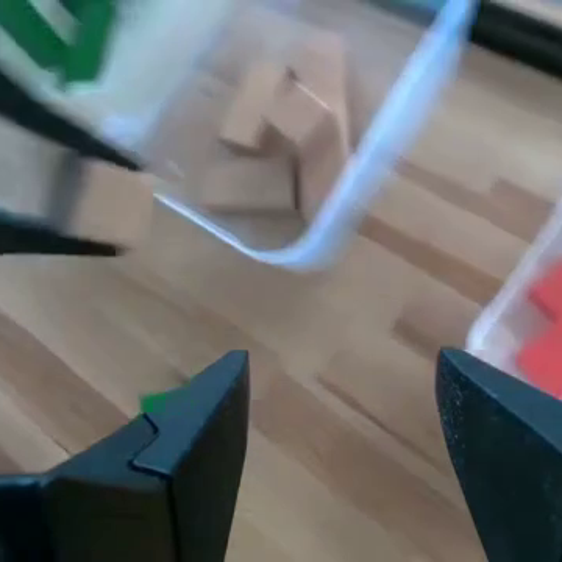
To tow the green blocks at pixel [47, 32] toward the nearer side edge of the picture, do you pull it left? Yes
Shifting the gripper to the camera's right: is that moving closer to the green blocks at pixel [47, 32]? No
